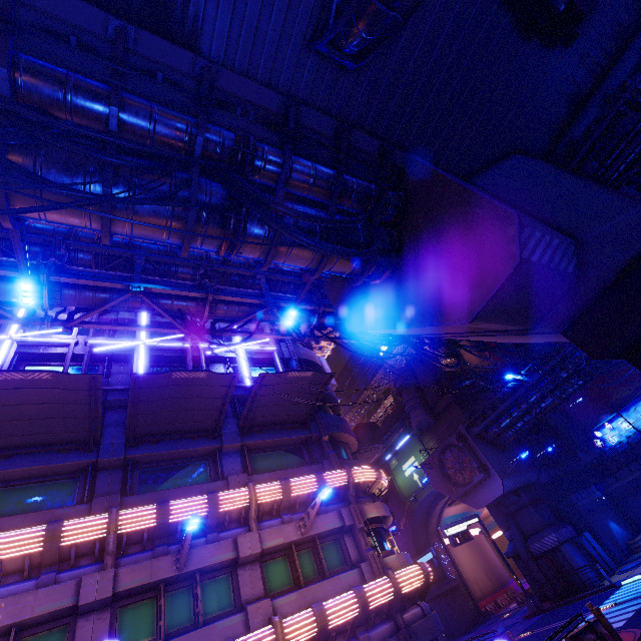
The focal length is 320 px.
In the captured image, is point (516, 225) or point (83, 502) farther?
point (83, 502)

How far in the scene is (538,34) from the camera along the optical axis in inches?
355

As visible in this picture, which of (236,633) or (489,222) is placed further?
(236,633)

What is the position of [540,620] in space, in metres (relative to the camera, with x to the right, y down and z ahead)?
(15.70, 21.42, 22.89)

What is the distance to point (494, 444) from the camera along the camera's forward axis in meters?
30.4

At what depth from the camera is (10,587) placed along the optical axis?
9.83 metres

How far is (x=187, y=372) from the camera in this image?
12.8m

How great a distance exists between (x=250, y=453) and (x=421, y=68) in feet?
55.6

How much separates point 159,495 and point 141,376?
16.6 ft

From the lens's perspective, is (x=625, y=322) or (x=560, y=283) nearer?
(x=560, y=283)

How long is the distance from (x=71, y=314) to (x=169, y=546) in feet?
30.7

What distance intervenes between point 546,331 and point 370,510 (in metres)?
12.0

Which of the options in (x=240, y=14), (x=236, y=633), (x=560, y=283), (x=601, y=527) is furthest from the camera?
(x=601, y=527)

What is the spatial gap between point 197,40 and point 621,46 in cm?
1283

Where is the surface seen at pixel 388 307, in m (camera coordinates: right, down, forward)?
(2.12, -0.39, 10.04)

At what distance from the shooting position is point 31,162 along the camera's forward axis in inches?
219

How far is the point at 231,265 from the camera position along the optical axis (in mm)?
15367

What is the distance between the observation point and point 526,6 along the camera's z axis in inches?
300

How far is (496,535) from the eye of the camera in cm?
7431

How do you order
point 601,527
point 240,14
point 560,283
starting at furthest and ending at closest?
point 601,527 → point 560,283 → point 240,14

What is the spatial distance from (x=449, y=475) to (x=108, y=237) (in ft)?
111

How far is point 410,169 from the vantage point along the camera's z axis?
9680 mm

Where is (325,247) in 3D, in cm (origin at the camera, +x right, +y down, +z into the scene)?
(9, -148, 655)
